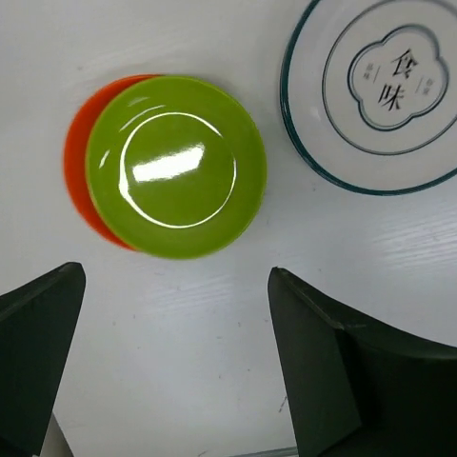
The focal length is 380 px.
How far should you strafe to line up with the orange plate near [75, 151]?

left: 9 centimetres

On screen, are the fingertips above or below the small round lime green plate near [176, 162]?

below

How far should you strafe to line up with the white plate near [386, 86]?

right: 16 centimetres

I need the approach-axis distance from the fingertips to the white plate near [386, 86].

20 centimetres

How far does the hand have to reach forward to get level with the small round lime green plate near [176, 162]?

17 centimetres

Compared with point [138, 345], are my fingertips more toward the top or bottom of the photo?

top

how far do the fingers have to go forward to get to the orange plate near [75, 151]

17 centimetres

